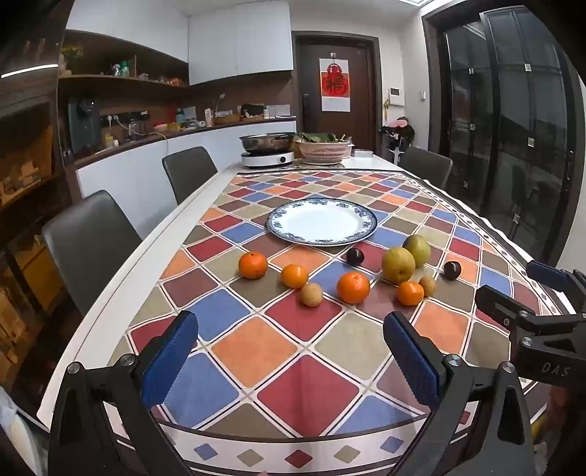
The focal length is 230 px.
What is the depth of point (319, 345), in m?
0.213
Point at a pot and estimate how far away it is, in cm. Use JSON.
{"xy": [277, 142], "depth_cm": 88.0}
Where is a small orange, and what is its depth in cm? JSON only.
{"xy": [352, 286], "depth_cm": 24.5}
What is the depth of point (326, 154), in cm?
89.0
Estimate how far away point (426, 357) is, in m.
0.065
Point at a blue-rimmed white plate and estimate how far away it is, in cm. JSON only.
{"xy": [316, 222], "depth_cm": 44.7}
